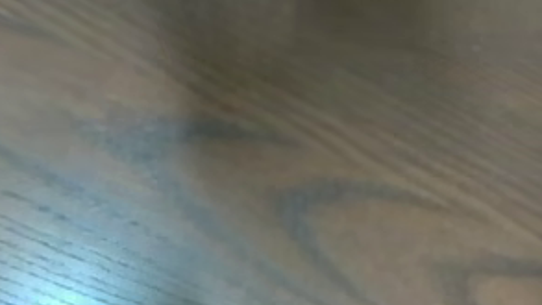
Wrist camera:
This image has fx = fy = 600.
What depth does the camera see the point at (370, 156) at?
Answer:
Its depth is about 35.1 cm.
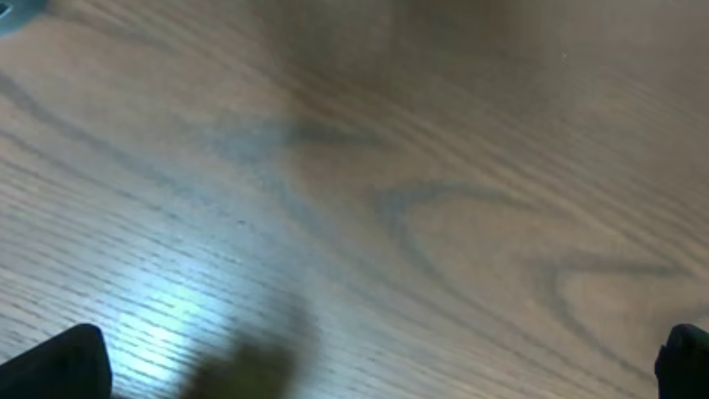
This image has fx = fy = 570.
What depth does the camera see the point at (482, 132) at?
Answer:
Its depth is about 35.0 cm.
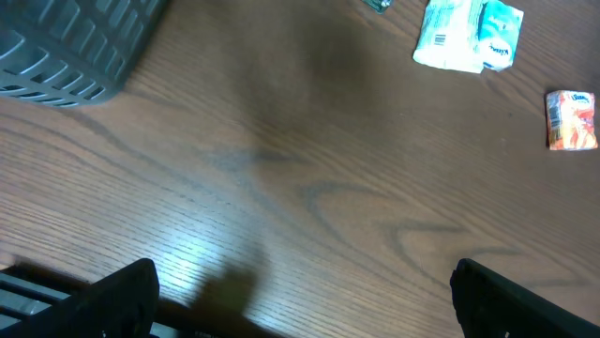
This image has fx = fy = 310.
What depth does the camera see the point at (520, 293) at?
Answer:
Its depth is about 7.0 cm.
